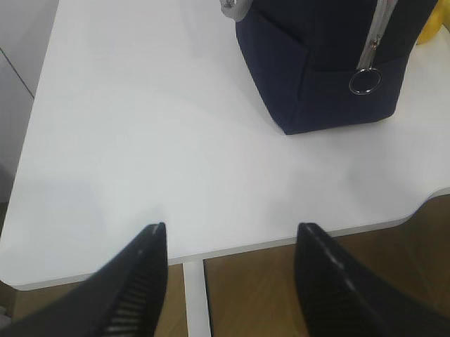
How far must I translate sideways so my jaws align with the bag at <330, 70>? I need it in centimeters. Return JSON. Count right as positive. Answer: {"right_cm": 11.1}
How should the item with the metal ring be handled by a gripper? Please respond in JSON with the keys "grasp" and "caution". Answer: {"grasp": "Pinch a fold or edge of the material firmly and lift slowly.", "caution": "Avoid pulling on the ring, and expect the soft sides to deform."}
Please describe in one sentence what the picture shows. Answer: A dark navy fabric bag stands on a white tabletop, with a partly visible pale grey object and a yellow object near the top edge and two dark gripper fingers at the bottom.
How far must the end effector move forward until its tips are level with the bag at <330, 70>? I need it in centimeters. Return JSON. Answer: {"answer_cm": 28.9}
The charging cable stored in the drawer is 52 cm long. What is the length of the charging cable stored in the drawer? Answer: It is 52 cm.
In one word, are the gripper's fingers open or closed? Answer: Open
